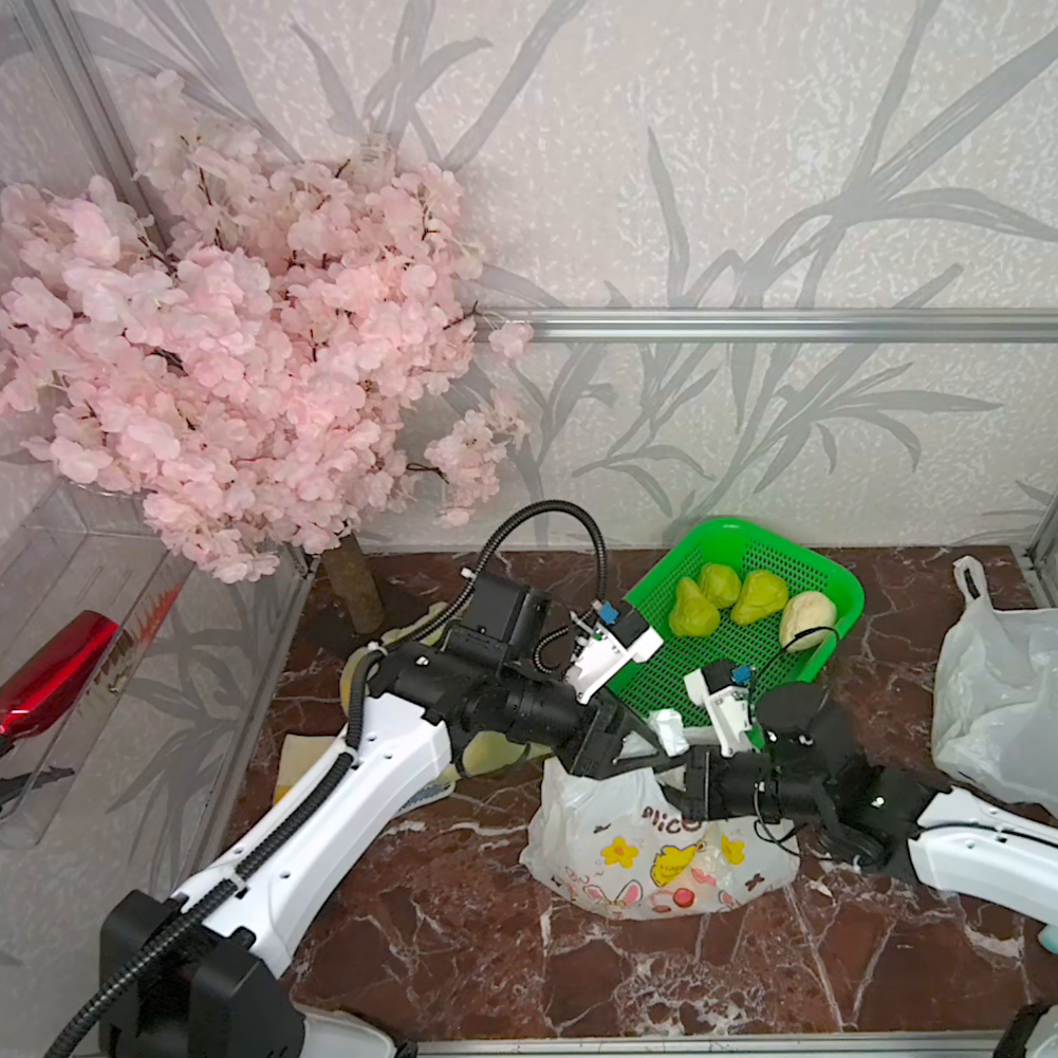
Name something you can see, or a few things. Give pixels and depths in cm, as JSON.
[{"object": "pink cherry blossom tree", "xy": [262, 353], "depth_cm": 73.2}, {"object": "green pear with stem", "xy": [691, 616], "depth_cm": 107.1}]
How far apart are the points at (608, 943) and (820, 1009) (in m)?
0.233
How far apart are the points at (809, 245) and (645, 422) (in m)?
0.313
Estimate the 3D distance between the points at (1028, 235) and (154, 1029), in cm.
109.9
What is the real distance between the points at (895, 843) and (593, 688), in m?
0.267
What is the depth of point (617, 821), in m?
0.749
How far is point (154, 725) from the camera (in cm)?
92.0
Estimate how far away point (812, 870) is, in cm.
90.9
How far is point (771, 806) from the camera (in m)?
0.670
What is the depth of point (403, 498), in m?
0.965
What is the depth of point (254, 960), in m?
0.404
